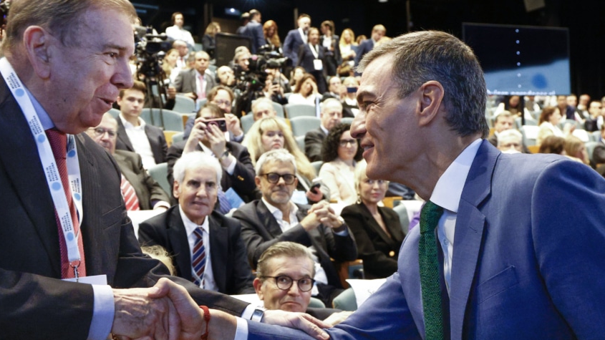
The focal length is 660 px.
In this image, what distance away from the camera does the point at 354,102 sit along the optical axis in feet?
28.3

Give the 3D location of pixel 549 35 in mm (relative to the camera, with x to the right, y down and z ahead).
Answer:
(4373, -2386, 12086)

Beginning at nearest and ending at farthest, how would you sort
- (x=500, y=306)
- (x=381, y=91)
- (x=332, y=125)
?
1. (x=500, y=306)
2. (x=381, y=91)
3. (x=332, y=125)

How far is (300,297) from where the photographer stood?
2.89 m

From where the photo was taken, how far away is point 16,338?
1.21m

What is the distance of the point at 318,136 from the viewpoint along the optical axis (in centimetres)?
660

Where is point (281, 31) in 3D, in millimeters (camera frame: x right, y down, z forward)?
(-551, -3631, 17364)

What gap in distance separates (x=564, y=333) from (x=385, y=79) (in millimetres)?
665

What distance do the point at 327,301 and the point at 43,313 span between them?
269 cm

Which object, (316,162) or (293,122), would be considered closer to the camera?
(316,162)

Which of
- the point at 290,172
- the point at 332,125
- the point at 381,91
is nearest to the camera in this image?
the point at 381,91

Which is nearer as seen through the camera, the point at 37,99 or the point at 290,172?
the point at 37,99

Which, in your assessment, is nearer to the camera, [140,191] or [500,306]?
[500,306]

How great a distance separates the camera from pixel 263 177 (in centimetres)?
437

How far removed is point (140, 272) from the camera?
1742mm

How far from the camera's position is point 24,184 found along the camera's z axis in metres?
1.32

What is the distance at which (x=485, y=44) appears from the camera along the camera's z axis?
11.3 meters

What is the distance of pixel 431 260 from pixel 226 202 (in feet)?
10.8

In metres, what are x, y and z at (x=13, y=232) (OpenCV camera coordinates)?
(-0.58, 0.13, 1.29)

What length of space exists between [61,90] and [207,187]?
2.32m

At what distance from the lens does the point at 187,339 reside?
5.49ft

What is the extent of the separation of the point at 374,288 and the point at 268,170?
1.49 m

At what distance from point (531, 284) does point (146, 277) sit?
0.98 meters
